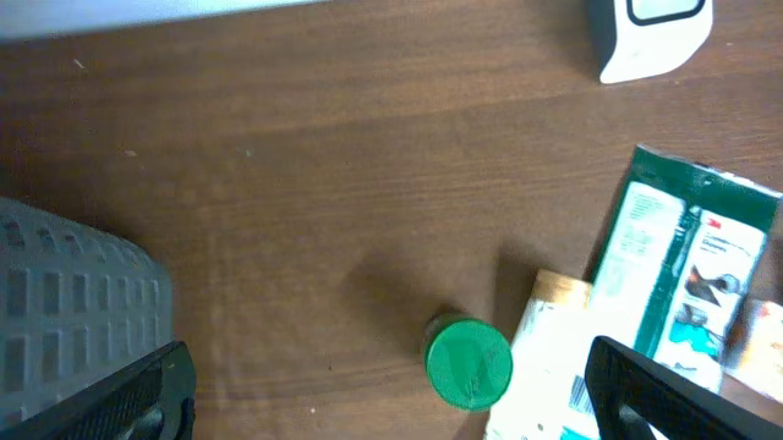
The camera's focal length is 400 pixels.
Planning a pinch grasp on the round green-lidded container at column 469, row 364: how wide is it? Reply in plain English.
The round green-lidded container at column 469, row 364: about 67 millimetres.
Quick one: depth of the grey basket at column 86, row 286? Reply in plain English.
Maybe 257 millimetres.
